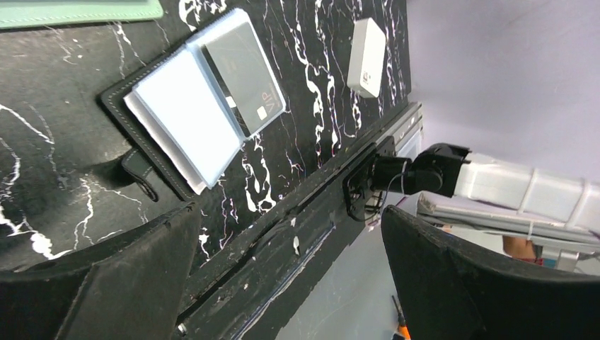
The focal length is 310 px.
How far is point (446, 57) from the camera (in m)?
0.652
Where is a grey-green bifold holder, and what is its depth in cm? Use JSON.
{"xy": [15, 15], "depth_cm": 15.8}
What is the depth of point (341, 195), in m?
0.477
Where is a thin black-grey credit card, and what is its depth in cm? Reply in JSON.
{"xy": [238, 64], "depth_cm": 26.0}
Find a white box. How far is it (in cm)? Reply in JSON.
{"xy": [367, 53], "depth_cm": 45.3}
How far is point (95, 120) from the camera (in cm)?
19.7
